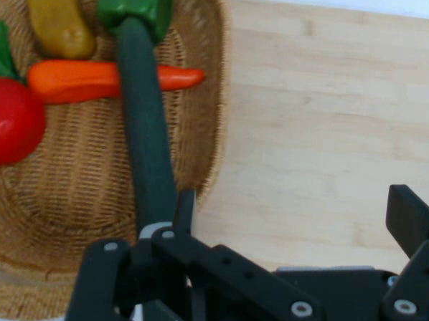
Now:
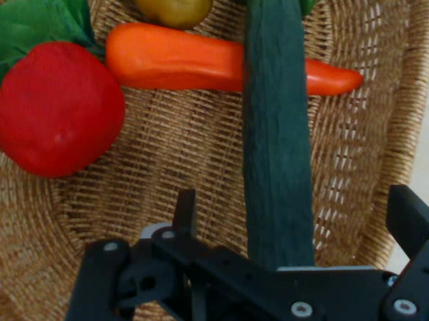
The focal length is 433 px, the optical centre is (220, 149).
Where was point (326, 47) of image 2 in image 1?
[181, 60]
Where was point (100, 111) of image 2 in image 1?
[28, 113]
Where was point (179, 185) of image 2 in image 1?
[95, 162]
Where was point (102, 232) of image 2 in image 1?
[44, 202]
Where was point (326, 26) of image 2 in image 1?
[179, 46]
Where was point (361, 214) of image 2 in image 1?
[208, 148]
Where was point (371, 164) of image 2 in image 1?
[210, 118]
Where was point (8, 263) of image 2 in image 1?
out of view
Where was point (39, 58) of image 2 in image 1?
out of view
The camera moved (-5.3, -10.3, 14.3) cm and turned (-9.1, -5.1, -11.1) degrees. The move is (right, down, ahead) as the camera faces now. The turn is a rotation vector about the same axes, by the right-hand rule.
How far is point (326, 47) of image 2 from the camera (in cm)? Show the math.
In image 1: (181, 60)
Lens distortion: small
With the camera's turn undone = (181, 60) rotated by (9.1, 5.1, 11.1) degrees = (244, -16)
Parallax in x = 244 - 326 = -82 px
Pixels from centre = 244 - 220 = 24 px
Depth = (focal length * move right - pixels from centre * move ahead) / parallax = (433 * (-5.3) - 24 * 14.3) / (-82) = (-2294.9 - 343.2) / (-82) = -2638.1 / (-82) = 32.2 cm
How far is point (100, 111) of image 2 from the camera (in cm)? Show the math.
In image 1: (28, 113)
Lens distortion: small
With the camera's turn undone = (28, 113) rotated by (9.1, 5.1, 11.1) degrees = (84, 12)
Parallax in y = 12 - 111 = -99 px
Pixels from centre = 12 - 149 = -137 px
Depth = (focal length * move down - pixels from centre * move ahead) / parallax = (433 * (-10.3) - (-137) * 14.3) / (-99) = (-4459.9 - (-1959.1)) / (-99) = -2500.8 / (-99) = 25.3 cm
